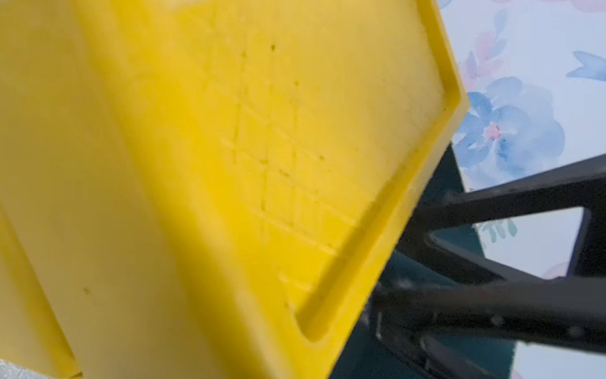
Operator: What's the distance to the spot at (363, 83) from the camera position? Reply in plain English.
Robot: The distance from the camera to the spot at (363, 83) is 5.2 in.
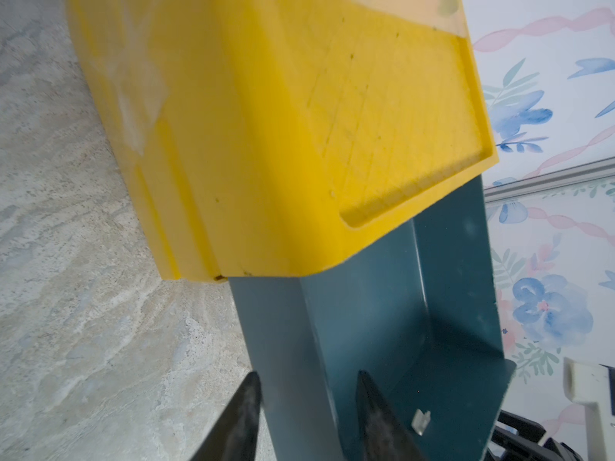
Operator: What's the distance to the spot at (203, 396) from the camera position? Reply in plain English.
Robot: The distance from the camera to the spot at (203, 396) is 9.8 in.
